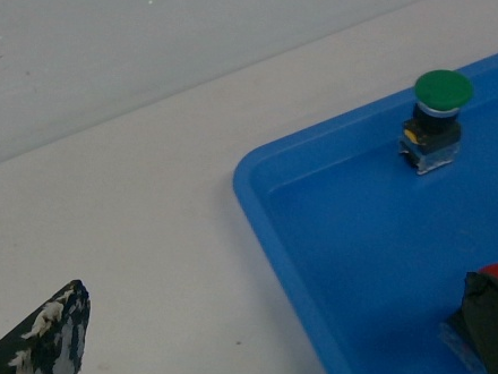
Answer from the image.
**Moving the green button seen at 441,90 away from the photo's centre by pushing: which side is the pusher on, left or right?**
left

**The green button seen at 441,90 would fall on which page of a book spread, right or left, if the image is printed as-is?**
right

